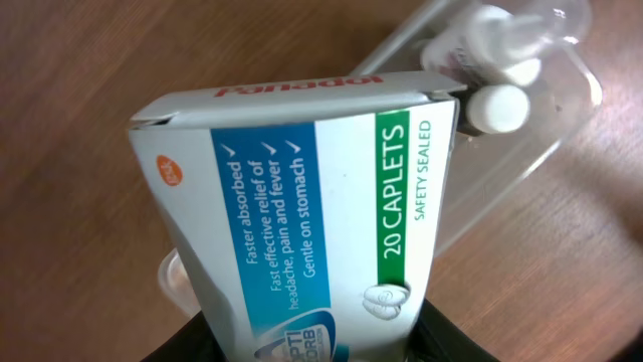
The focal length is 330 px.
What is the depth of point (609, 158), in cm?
32.9
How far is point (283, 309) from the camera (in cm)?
6.3
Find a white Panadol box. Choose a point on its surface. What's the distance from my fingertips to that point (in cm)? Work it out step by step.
Where the fingertips would meet: pixel (319, 297), depth ≈ 9.5 cm
White Panadol box: pixel (293, 167), depth ≈ 5.2 cm
Ahead = object depth - fingertip depth = 5.2 - 9.5 = -4.3 cm
Right of the fingertips ≈ -0.4 cm
Down from the fingertips ≈ -3.6 cm
Distance = sqrt(ahead^2 + right^2 + down^2) = sqrt((-4.3)^2 + (-0.4)^2 + (-3.6)^2) = 5.6 cm
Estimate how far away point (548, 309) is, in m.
0.352
